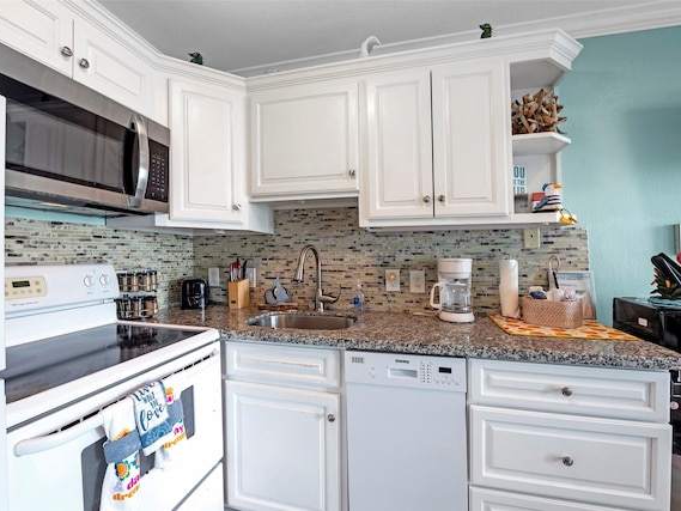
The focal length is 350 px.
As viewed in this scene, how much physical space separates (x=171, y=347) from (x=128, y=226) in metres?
0.78

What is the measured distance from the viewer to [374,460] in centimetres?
128

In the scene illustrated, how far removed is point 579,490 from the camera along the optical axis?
112 centimetres

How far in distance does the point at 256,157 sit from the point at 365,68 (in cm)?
68

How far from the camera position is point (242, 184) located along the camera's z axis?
1801 millimetres

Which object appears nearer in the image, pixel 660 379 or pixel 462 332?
pixel 660 379

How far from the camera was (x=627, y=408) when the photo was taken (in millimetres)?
1082

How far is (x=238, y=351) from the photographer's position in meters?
1.45

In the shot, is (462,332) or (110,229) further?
(110,229)

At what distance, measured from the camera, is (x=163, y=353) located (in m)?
1.13

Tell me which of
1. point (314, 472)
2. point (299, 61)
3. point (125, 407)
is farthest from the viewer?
point (299, 61)

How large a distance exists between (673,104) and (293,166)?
178cm

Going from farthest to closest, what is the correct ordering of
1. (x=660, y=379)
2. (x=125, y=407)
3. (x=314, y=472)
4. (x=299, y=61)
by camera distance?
(x=299, y=61), (x=314, y=472), (x=660, y=379), (x=125, y=407)

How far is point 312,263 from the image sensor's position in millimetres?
2025

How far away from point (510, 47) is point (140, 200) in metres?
1.67

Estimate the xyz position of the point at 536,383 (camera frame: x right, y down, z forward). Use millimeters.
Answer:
(644, 420, 1148)

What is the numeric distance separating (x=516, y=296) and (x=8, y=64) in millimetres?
2011

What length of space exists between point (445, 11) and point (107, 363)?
6.56 ft

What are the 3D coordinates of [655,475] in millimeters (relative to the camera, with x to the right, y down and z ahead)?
(952, 666, 1062)

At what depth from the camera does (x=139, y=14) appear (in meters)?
1.64

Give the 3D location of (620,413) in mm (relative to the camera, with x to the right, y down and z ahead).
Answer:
(868, 490, 1087)

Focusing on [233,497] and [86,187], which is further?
[233,497]

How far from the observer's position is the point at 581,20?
65.7 inches
